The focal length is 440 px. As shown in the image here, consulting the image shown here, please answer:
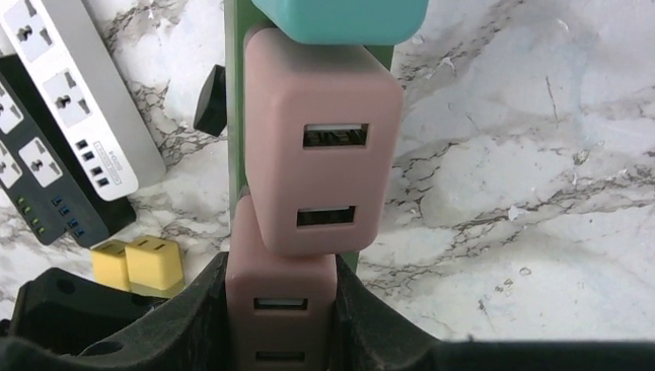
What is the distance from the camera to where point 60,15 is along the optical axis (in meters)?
0.283

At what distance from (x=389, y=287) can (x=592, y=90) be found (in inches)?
6.38

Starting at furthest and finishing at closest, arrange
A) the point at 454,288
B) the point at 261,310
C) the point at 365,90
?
the point at 454,288 → the point at 261,310 → the point at 365,90

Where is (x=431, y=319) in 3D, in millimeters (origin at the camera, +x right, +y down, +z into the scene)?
(69, 90, 294)

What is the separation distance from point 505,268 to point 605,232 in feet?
0.178

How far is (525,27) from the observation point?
0.724 feet

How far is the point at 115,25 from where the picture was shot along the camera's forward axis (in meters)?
0.307

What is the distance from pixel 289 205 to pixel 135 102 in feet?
0.920

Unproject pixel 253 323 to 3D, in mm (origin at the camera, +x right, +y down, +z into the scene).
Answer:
(-18, 33, 103)

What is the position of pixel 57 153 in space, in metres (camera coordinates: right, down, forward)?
(-0.206, -0.024, 0.322)

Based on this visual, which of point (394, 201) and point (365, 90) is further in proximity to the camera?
point (394, 201)

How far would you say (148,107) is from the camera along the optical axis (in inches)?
12.62

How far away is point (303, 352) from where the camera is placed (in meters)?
0.110

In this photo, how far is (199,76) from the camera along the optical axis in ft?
0.971

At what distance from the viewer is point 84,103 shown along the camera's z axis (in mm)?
300

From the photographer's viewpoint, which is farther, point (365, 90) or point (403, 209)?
point (403, 209)

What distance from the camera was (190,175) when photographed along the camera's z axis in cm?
32.8

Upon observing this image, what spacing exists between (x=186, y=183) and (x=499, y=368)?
323 millimetres

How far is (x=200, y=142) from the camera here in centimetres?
31.4

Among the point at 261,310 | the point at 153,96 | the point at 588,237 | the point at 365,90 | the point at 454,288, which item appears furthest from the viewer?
the point at 153,96

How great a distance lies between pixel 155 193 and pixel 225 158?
0.080 metres

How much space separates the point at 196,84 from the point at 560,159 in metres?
0.227

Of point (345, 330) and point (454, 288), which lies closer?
point (345, 330)
